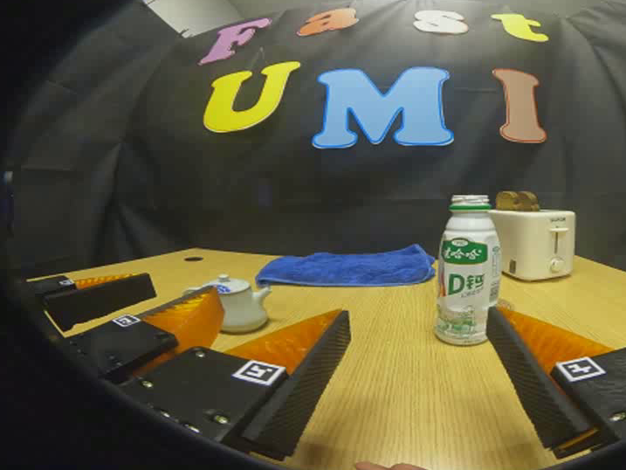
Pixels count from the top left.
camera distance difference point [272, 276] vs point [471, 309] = 29.0 centimeters
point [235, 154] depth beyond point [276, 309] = 37.6 centimeters
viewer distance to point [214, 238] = 83.2 centimeters
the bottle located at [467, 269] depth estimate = 20.2 centimeters
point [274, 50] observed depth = 65.9 centimeters
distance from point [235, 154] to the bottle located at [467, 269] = 73.9 centimeters
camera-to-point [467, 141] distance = 54.1 centimeters
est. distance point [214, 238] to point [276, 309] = 54.8 centimeters
